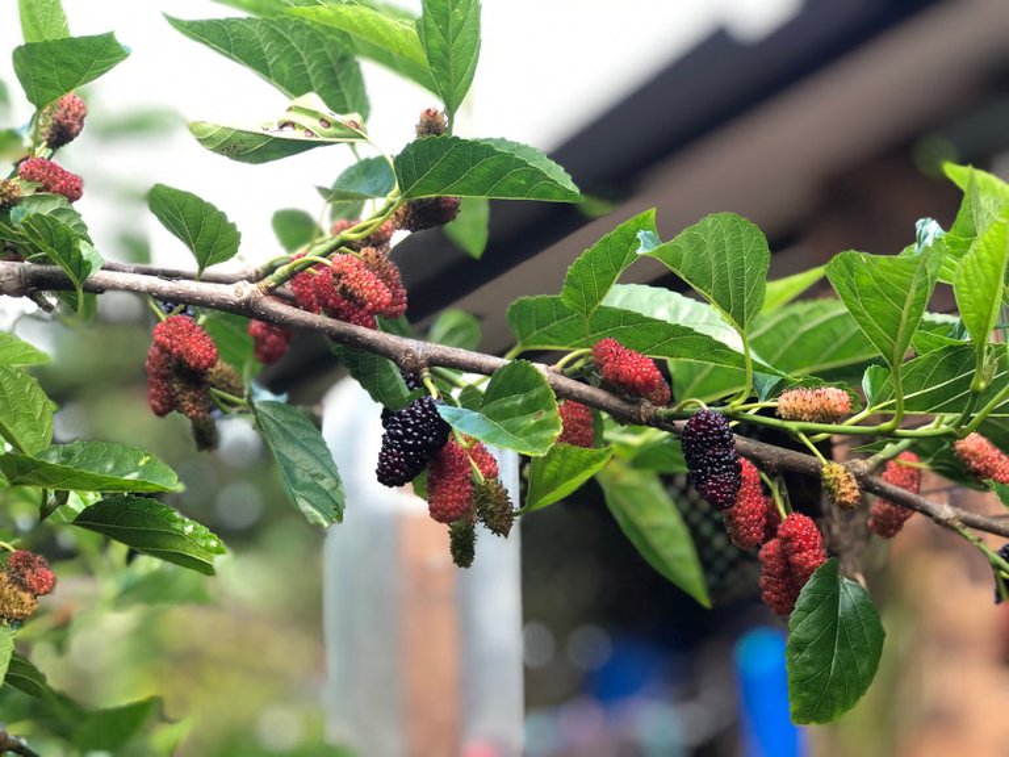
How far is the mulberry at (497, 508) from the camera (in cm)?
35.5
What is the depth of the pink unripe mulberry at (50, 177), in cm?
38.8
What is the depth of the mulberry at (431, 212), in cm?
38.4
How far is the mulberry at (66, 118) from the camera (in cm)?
41.3
